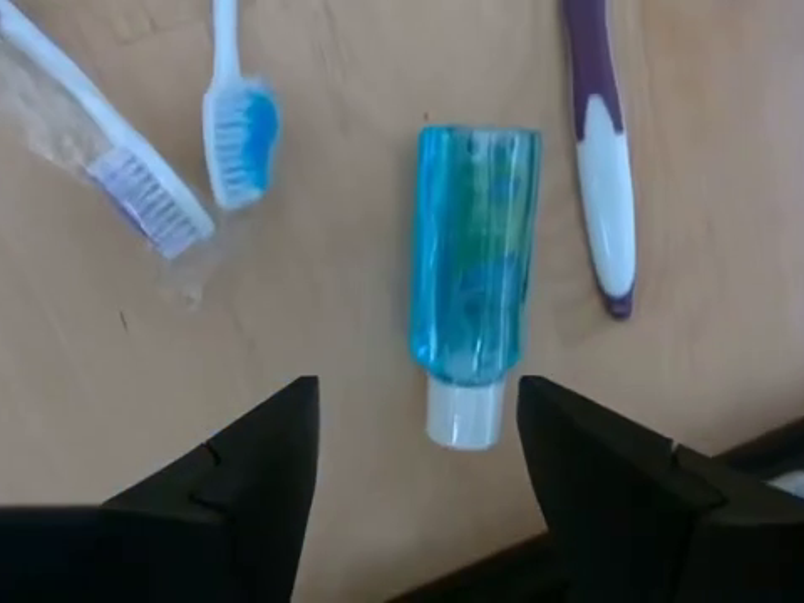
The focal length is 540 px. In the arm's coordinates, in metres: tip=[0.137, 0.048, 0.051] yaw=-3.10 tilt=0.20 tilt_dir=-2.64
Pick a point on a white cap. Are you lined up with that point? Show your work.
White cap: pixel (464, 416)
Spot straight below the gripper: (366, 313)
Offset right in the picture: about 0.026 m
Offset up in the picture: about -0.026 m
Picture right, in the arm's axes = (cos(yaw), sin(yaw)) = (cos(-3.10), sin(-3.10)) = (-0.999, -0.042)
Picture up, in the arm's axes = (-sin(yaw), cos(yaw)) = (0.042, -0.999)
Move = offset right * picture right + offset up * picture up = 0.026 * (-0.999, -0.042) + (-0.026) * (0.042, -0.999) = (-0.027, 0.025) m
Target = tip + move = (0.137, 0.048) + (-0.027, 0.025) = (0.110, 0.073) m
Length of the move = sqrt((-0.027)^2 + 0.025^2) = 0.037 m
Lined up (within 0.02 m)? 0.037 >= 0.02, so no
